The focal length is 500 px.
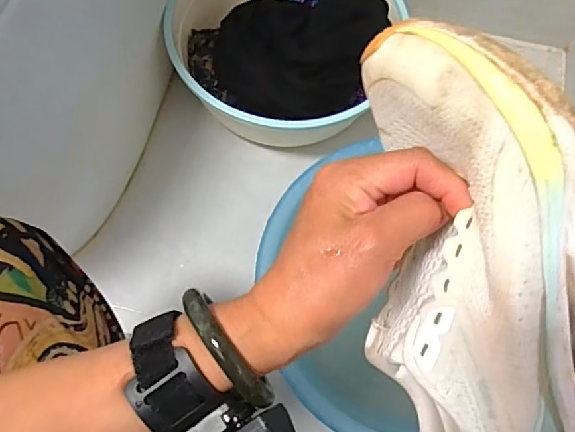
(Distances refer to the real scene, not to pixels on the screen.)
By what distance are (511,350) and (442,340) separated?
0.029 m

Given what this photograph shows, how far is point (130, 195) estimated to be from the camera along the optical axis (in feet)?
2.581

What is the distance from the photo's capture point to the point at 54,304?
0.304 metres

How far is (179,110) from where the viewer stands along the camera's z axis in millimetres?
844

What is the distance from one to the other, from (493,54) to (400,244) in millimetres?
88

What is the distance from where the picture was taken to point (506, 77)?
20.9 cm

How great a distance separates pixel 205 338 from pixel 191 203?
0.589 m

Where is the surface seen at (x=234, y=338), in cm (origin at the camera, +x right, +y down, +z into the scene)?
(-2.5, 5.8, 23.4)

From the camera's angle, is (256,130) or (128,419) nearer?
(128,419)

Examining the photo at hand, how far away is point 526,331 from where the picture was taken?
0.209m

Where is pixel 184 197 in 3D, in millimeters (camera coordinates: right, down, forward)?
(-169, -29, 808)

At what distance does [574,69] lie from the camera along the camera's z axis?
0.907 m

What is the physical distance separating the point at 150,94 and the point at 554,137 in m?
0.688

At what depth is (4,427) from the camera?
219 millimetres

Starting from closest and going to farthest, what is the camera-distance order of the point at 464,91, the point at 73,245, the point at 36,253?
1. the point at 464,91
2. the point at 36,253
3. the point at 73,245

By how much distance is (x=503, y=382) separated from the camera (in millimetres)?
216

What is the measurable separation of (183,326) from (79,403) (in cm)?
5.9

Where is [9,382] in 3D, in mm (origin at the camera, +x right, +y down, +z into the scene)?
(-133, 80, 233)

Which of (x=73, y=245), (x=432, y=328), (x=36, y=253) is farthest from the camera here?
(x=73, y=245)

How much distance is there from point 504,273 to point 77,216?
0.578 meters

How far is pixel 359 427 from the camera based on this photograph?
1.800 ft

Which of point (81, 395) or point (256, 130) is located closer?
point (81, 395)

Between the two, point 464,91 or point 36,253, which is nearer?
point 464,91
